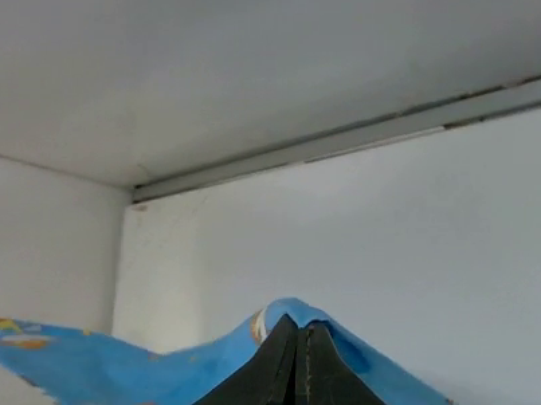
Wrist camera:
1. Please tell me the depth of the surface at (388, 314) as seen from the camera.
Along the camera's viewing axis, the surface at (388, 314) is 0.525 m out.
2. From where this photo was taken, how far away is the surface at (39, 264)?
The photo places the surface at (39, 264) at a depth of 0.855 m.
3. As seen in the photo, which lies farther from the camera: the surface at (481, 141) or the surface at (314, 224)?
Of the surface at (481, 141) and the surface at (314, 224), the more remote from the camera is the surface at (314, 224).
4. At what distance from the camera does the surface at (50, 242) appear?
Measured from the camera, the surface at (50, 242) is 0.872 m away.
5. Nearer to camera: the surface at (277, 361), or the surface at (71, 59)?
Comparing the surface at (277, 361) with the surface at (71, 59), the nearer to the camera is the surface at (277, 361).
